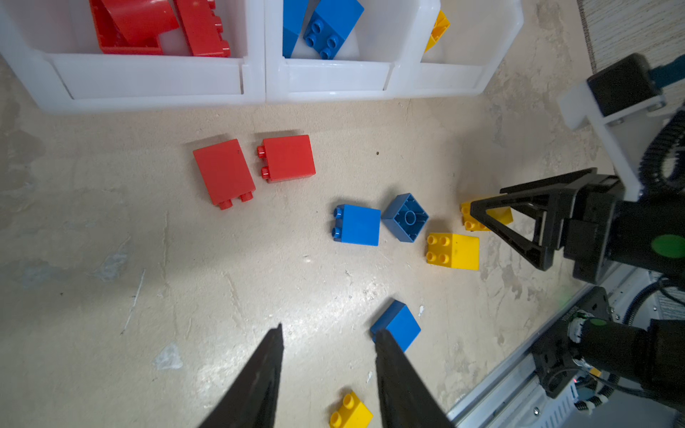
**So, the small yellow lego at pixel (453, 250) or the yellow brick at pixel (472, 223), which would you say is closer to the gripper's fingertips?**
the small yellow lego

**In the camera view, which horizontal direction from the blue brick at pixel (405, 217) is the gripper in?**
left

